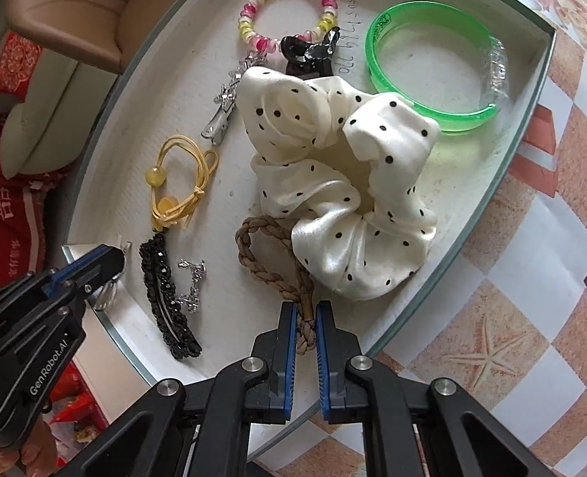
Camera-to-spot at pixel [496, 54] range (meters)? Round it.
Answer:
Roughly 0.08 m.
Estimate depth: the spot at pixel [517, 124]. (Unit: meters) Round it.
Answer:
The camera is 0.07 m from the spot at pixel [517, 124].
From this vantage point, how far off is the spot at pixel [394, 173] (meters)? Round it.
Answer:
Approximately 0.08 m.
